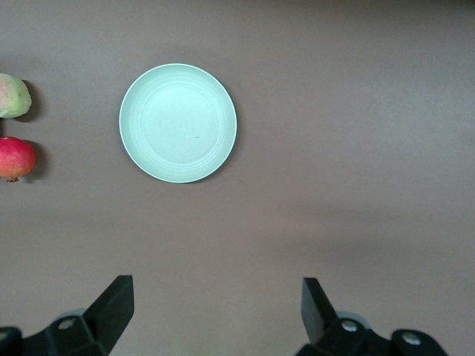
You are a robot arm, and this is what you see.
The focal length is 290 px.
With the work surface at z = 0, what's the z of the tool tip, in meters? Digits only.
0.423

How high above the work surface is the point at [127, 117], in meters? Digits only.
0.015

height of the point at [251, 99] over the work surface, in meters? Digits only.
0.000

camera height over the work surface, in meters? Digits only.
0.577

